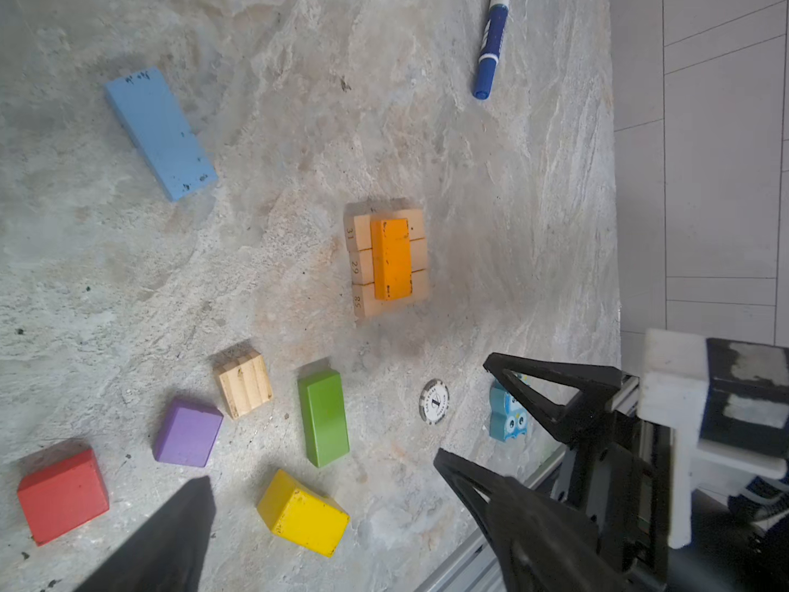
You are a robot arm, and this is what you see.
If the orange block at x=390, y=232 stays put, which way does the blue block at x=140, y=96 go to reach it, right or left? right
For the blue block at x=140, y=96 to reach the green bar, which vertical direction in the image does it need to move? down
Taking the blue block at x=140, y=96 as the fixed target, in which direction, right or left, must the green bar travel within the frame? left
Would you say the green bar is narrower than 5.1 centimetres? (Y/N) Y
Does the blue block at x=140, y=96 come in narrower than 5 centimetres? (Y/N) Y
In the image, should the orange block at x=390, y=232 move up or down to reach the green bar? down
